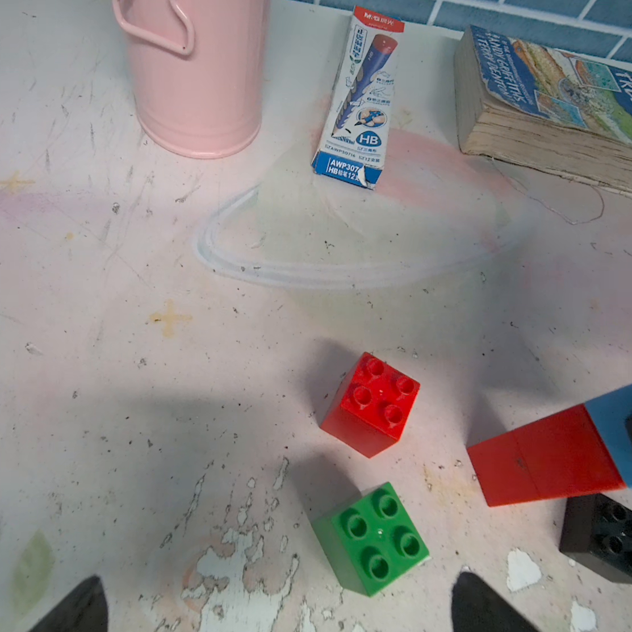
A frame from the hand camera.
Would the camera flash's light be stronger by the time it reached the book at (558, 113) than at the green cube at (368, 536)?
no
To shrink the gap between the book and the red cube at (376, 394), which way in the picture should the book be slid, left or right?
left
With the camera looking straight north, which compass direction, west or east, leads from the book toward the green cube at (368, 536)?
west
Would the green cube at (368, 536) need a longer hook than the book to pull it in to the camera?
no
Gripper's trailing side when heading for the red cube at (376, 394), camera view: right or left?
left
